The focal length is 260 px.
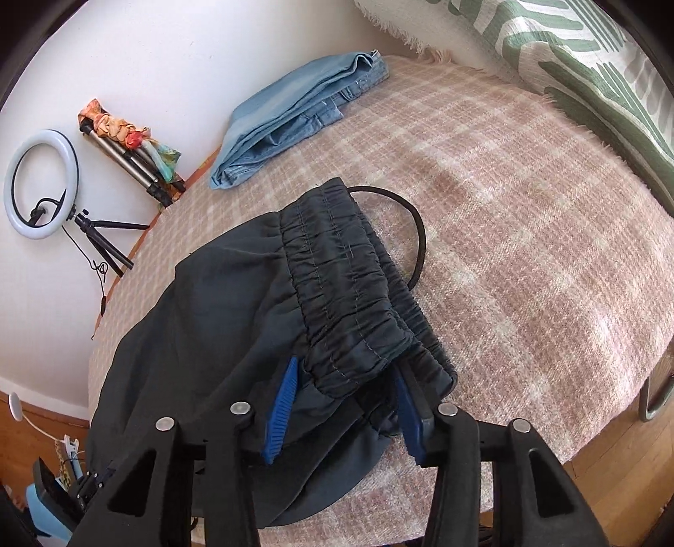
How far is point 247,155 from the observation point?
0.289m

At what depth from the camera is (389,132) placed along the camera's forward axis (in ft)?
0.720

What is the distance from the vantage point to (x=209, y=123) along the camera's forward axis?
1.324ft

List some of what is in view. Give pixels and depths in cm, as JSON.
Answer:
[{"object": "checked pink blanket", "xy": [527, 236], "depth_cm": 13.1}, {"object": "elastic waistband", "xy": [341, 286], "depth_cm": 12.2}]

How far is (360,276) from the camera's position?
122mm

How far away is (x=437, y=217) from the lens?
165 millimetres

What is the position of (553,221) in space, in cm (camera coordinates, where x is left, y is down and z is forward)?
(-14.2, -4.7, 12.5)

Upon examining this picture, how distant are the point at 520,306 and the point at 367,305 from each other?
90 millimetres

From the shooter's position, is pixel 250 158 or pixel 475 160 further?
pixel 250 158

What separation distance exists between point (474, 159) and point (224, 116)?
49.3 cm

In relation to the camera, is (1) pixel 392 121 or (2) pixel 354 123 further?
(2) pixel 354 123

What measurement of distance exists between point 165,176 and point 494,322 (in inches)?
21.92

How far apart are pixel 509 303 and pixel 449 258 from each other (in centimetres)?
4.7

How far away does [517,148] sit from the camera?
0.500 ft

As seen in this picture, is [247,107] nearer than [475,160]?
No

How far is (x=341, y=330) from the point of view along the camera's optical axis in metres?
0.114

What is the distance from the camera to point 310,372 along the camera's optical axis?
0.369 feet

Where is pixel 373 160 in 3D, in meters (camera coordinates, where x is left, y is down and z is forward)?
(-0.030, -0.119, 0.213)
